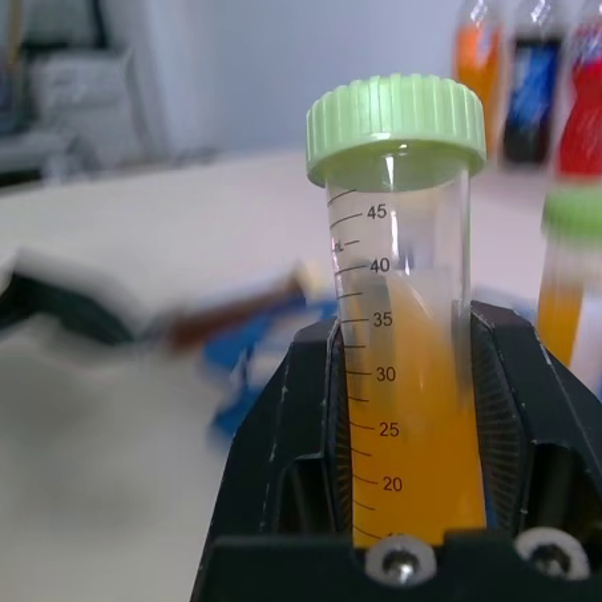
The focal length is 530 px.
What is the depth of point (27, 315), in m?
0.203
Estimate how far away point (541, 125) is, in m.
0.682
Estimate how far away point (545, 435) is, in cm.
6.6
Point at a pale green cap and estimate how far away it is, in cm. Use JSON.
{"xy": [371, 113], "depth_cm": 8.4}
